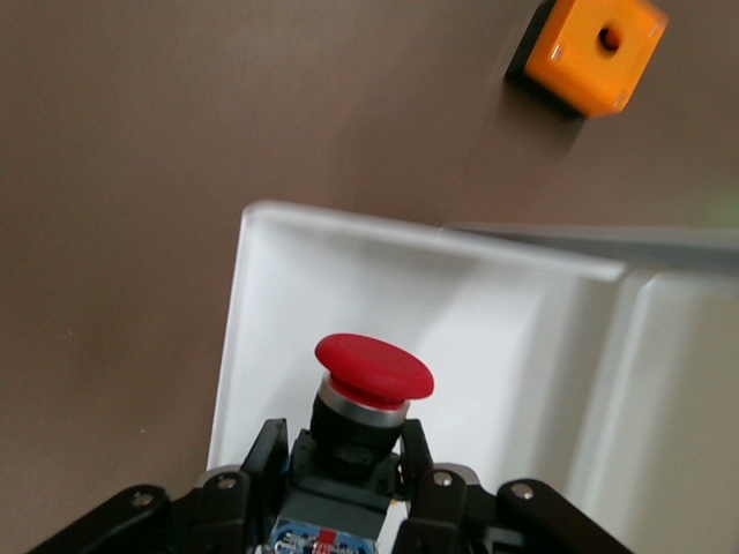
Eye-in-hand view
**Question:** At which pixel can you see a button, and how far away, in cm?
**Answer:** (367, 398), 12.8 cm

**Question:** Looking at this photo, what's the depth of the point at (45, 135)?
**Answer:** The camera sees the point at (45, 135) at a depth of 30.5 cm.

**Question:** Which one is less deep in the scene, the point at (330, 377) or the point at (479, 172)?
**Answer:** Of the point at (330, 377) and the point at (479, 172), the lower depth value goes to the point at (330, 377).

